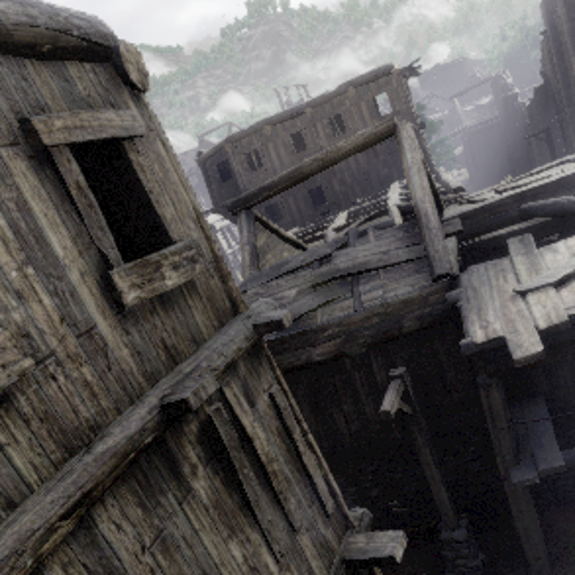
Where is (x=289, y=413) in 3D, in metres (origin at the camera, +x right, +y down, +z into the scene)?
(0.03, 1.33, 6.44)

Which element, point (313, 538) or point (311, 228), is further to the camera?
point (311, 228)

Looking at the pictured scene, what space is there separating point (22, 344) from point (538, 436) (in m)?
10.2

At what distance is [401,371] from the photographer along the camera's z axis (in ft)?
37.4

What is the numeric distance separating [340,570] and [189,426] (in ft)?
8.89

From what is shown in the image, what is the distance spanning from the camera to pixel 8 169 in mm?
4292

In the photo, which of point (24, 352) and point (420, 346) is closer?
point (24, 352)

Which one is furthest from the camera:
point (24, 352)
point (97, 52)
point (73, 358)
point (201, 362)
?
point (97, 52)

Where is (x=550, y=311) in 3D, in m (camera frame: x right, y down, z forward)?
(4.32, 0.42, 10.16)

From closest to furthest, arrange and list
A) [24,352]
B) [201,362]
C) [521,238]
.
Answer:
[24,352] < [201,362] < [521,238]

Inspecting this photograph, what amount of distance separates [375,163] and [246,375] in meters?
27.4

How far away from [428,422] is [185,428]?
9.64m

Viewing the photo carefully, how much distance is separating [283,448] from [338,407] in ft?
25.7

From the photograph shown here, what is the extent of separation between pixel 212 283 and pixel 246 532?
7.68 ft

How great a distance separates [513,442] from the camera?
10.9 metres

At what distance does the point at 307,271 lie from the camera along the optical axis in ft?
49.3

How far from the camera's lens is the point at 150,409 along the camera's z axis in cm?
448

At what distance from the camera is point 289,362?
13820 mm

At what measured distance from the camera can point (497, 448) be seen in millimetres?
11024

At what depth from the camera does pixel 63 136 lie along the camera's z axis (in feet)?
15.5

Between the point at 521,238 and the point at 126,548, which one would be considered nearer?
the point at 126,548

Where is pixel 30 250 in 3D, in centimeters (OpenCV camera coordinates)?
(-164, -21, 420)

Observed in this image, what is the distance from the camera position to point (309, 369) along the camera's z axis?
13894mm
